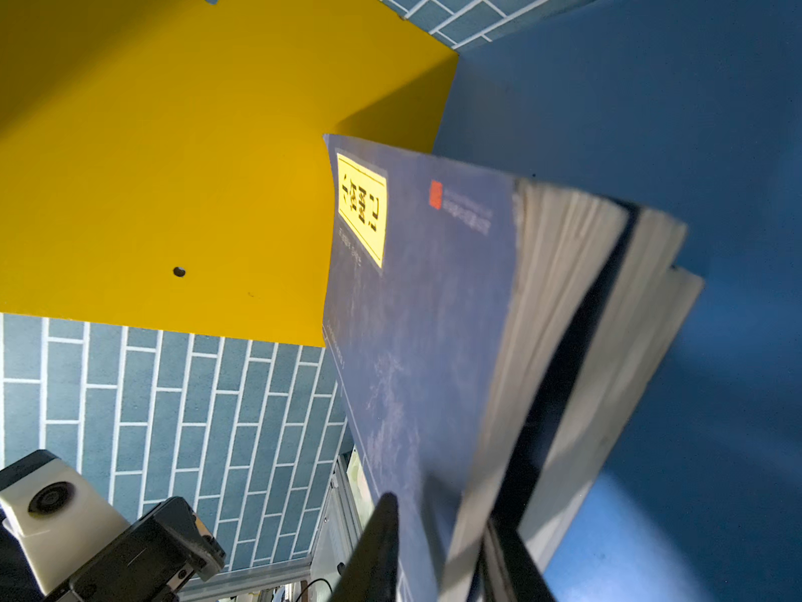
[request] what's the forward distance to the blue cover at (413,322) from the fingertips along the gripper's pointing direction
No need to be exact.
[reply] 3 centimetres
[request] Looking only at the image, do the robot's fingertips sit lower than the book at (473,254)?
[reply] yes
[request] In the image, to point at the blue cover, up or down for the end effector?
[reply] up
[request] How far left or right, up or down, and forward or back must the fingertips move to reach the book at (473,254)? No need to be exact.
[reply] 1 centimetre to the right, then 7 centimetres up, then 1 centimetre forward
